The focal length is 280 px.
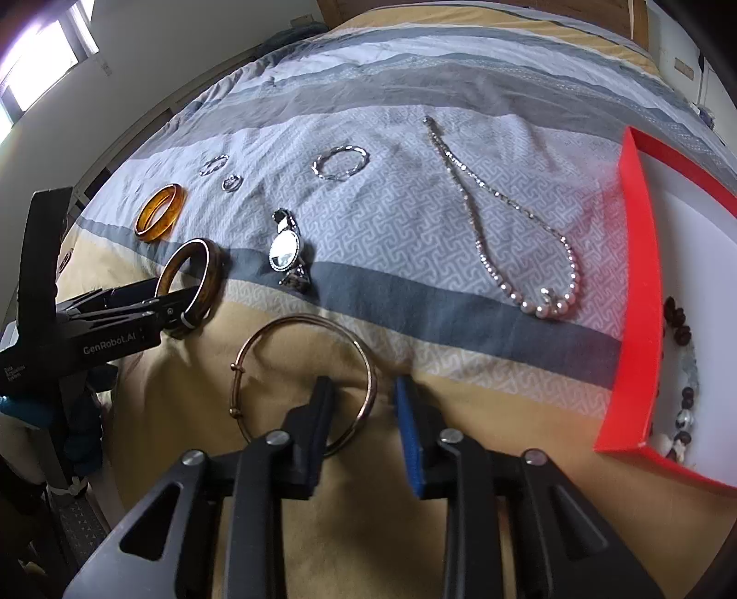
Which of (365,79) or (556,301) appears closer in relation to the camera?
(556,301)

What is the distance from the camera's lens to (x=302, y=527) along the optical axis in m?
0.081

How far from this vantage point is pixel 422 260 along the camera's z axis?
0.407 ft

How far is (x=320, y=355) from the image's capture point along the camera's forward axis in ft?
0.373

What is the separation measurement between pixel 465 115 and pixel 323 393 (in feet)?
0.753

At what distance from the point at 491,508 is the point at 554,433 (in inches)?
2.00

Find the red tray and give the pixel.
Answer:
[638, 294]

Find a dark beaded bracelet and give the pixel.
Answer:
(682,332)

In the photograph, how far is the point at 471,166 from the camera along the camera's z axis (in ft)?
0.493

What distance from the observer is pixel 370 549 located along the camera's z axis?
0.075 metres

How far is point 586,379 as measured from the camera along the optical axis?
85 millimetres

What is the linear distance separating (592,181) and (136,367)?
0.326 metres

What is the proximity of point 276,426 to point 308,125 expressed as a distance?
261 mm

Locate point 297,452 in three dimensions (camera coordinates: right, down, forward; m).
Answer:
(-0.019, 0.040, 0.072)

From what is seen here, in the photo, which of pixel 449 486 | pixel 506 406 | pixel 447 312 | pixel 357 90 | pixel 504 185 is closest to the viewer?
pixel 449 486

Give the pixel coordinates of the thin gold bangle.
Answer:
(257, 341)

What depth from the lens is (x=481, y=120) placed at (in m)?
0.175

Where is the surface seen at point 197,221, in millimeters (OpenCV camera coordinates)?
(-140, -74, 198)

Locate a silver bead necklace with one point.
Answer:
(488,217)

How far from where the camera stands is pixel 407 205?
0.142 m

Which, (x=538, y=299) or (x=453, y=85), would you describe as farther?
(x=453, y=85)
